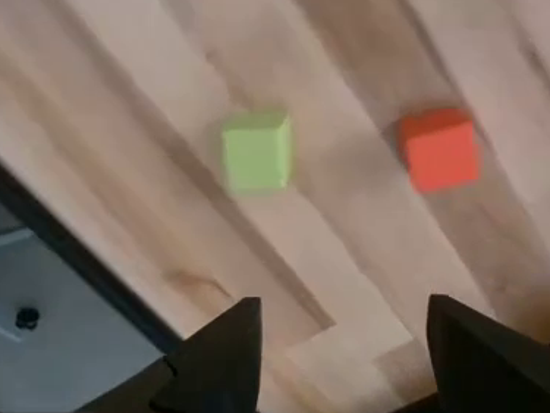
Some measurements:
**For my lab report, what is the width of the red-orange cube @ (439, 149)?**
3.4cm

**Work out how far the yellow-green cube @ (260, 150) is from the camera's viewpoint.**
22.1cm

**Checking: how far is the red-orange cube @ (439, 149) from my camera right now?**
21.6cm

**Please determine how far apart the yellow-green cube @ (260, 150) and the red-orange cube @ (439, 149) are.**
8.2cm

